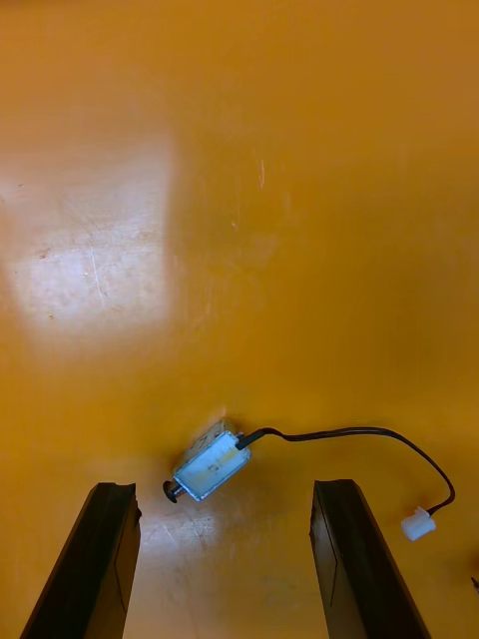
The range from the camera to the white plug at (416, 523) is 11 centimetres.
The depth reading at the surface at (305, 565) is 12 centimetres.
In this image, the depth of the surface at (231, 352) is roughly 11 centimetres.
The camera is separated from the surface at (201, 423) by 12 centimetres.
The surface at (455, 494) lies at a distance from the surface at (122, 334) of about 11 centimetres.
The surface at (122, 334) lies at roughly 12 centimetres from the camera.
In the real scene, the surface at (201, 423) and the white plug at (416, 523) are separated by 7 centimetres, point to point.
